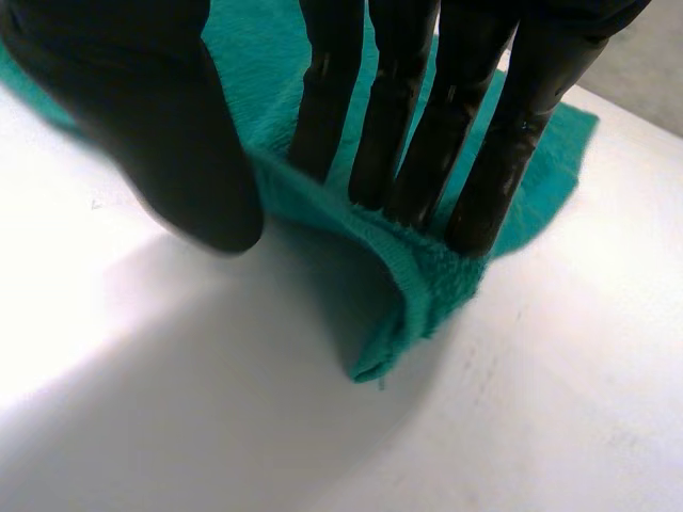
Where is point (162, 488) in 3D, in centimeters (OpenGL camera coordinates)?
(-3.5, -4.8, -8.4)

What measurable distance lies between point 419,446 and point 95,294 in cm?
9.2

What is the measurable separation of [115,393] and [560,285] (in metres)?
0.169

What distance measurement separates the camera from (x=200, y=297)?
4.63 inches

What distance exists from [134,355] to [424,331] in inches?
3.20

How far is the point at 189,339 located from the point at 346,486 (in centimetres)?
5.2

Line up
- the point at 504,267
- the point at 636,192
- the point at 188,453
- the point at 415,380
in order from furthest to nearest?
the point at 636,192 → the point at 504,267 → the point at 415,380 → the point at 188,453

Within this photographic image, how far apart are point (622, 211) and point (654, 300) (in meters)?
0.088

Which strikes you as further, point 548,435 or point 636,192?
point 636,192

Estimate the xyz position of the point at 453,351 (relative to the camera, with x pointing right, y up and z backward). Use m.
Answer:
(0.036, -0.031, -0.132)

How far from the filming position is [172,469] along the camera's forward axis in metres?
0.087

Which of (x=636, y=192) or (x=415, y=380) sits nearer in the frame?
(x=415, y=380)

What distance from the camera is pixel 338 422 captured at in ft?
0.341

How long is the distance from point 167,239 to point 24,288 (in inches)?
1.48

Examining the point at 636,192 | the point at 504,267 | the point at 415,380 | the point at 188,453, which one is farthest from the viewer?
the point at 636,192

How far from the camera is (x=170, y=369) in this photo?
0.332ft

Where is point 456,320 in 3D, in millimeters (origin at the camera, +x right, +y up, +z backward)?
(40, -23, -142)

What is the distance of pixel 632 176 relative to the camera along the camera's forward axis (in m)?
0.324

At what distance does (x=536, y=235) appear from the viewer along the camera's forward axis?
0.203 m

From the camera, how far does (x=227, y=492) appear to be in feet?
0.285

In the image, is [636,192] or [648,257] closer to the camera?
[648,257]

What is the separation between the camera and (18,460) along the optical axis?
0.266 ft

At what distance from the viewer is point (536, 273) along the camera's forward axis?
0.587ft
